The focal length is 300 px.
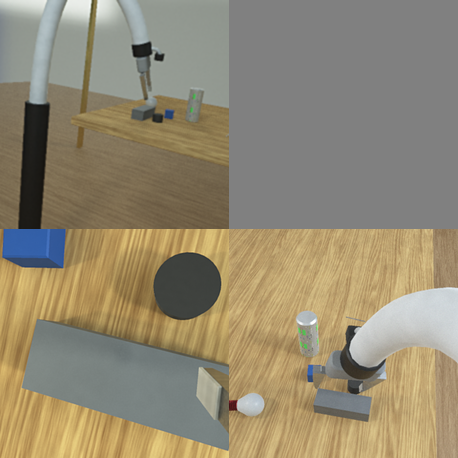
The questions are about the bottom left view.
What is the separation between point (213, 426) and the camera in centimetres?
17.8

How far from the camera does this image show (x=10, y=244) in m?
0.199

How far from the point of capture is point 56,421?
232 millimetres

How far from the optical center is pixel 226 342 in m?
0.212

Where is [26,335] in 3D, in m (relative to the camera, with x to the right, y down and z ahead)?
(-0.069, -0.006, 0.234)

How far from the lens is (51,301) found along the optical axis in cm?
23.1

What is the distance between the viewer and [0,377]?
23.9 cm

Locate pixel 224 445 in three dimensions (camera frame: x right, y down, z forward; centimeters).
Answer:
(6.3, 5.8, 17.7)

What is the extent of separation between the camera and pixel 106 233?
0.223m

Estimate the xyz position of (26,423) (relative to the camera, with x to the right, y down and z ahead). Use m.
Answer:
(-0.070, 0.064, 0.236)

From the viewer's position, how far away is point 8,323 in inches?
9.31

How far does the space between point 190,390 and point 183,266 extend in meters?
0.075

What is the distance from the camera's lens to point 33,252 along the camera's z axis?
0.197 meters
